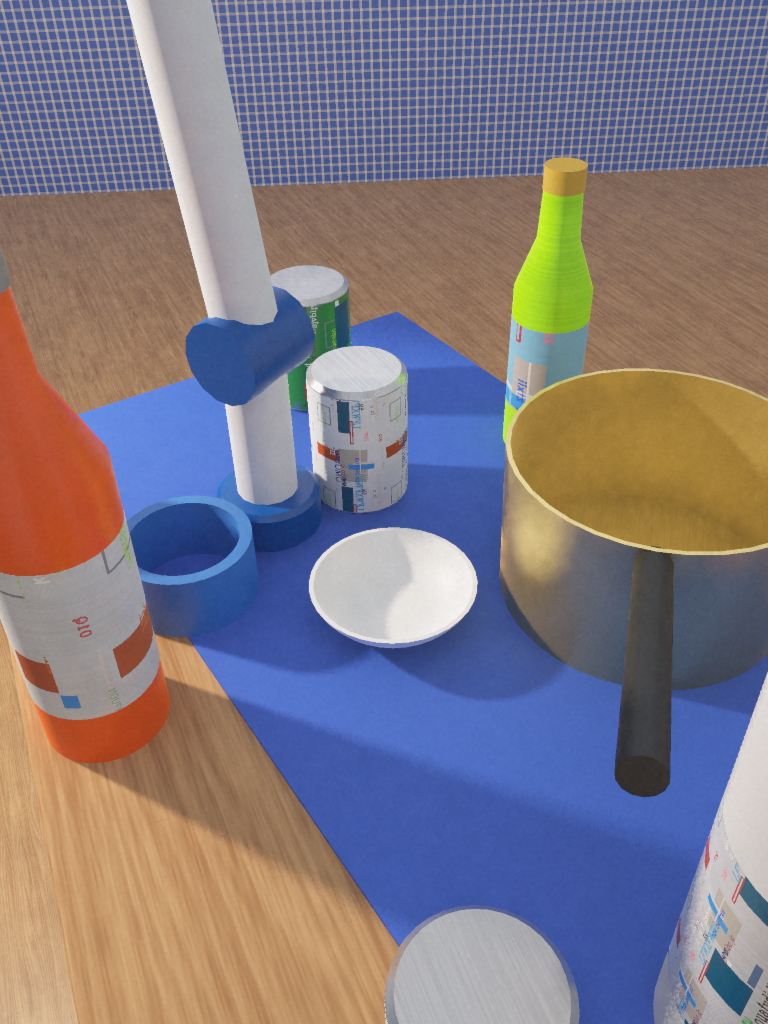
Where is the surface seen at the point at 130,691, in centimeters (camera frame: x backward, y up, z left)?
(-53.1, -10.2, 14.4)

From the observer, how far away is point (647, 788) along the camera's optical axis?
1.241 ft

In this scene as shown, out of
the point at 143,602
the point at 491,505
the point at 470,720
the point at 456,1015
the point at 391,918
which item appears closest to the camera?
the point at 456,1015

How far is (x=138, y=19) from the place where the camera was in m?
0.499

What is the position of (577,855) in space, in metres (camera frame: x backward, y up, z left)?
(-0.497, -0.182, -0.103)

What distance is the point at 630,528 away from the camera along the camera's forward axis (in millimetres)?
699

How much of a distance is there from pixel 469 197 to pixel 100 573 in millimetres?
3233

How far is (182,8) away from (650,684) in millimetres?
416

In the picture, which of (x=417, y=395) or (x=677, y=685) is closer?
(x=677, y=685)

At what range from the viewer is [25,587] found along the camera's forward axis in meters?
0.462

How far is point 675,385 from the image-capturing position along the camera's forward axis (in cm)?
66.4

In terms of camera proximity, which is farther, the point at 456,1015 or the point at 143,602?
the point at 143,602

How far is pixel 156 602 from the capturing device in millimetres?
608

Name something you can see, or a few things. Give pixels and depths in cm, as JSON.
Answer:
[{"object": "bottle", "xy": [551, 292], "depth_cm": 68.9}]

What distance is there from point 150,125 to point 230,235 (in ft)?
10.509

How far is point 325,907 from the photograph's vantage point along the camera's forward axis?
18.90 inches

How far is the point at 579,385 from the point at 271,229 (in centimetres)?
278.5

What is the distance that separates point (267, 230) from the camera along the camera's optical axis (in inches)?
127.51
